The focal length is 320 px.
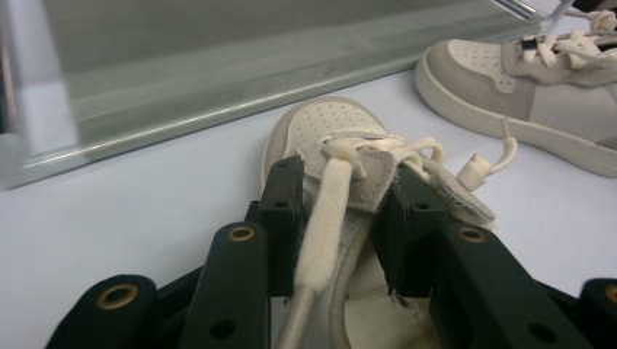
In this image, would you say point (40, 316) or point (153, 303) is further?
point (40, 316)

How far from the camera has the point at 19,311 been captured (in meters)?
0.12

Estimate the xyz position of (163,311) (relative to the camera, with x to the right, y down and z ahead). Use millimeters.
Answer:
(-30, 28, 64)

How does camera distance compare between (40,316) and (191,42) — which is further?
(191,42)

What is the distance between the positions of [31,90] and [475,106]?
0.28m

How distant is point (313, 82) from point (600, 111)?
0.582 feet

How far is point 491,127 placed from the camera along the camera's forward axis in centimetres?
21.4

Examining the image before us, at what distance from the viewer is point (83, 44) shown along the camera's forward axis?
8.58 inches

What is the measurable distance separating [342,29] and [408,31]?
64mm

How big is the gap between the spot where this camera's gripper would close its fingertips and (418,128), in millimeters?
126

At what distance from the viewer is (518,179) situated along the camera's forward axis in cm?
19.8

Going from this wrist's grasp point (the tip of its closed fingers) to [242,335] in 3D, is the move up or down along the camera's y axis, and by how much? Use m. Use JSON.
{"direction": "down", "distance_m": 0.017}

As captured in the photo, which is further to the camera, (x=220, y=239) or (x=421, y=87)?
(x=421, y=87)

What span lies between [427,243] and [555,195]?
0.17m

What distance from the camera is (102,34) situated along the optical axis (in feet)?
0.75

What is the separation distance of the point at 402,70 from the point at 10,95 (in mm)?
261

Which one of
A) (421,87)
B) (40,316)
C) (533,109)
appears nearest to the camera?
(40,316)

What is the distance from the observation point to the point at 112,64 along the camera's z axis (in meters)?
0.21

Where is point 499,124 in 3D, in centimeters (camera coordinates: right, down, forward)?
(12.8, -3.4, 21.1)

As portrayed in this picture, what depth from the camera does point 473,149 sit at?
21.0 centimetres

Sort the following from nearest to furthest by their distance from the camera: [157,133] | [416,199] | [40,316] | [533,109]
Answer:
[416,199], [40,316], [157,133], [533,109]

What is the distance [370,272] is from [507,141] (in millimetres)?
163

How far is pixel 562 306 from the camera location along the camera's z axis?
6.3 cm

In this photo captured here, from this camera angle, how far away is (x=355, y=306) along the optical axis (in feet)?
0.32

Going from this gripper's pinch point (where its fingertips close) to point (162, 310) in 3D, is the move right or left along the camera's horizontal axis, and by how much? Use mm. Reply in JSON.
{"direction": "left", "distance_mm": 39}

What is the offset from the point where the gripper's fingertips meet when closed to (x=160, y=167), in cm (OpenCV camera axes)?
(-8.9, -1.1, 5.5)

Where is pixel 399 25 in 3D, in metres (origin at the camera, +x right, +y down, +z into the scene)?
(0.085, -0.141, 0.296)
